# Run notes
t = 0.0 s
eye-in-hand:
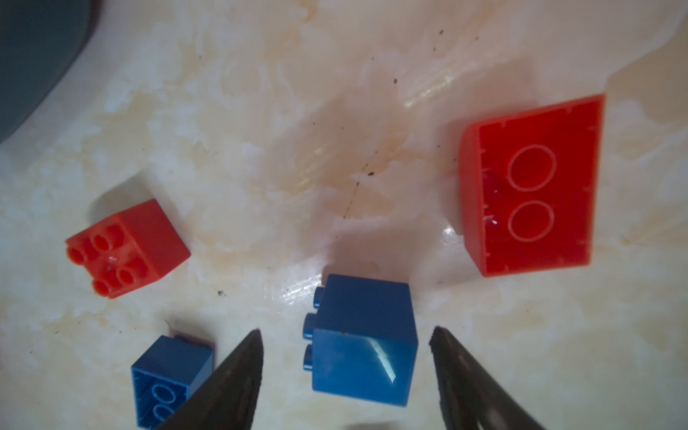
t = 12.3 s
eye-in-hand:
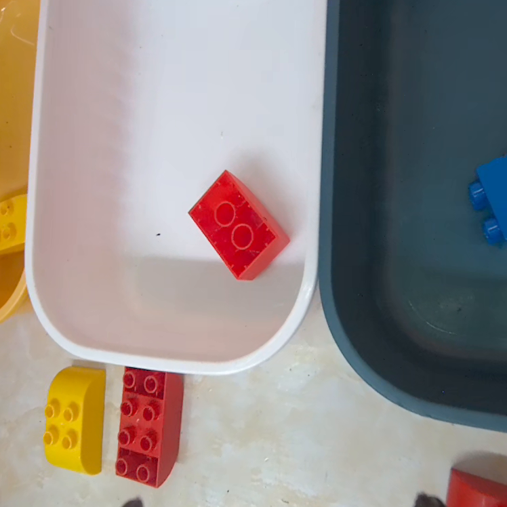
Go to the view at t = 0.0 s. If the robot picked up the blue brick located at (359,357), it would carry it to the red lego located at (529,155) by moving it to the right in the frame.
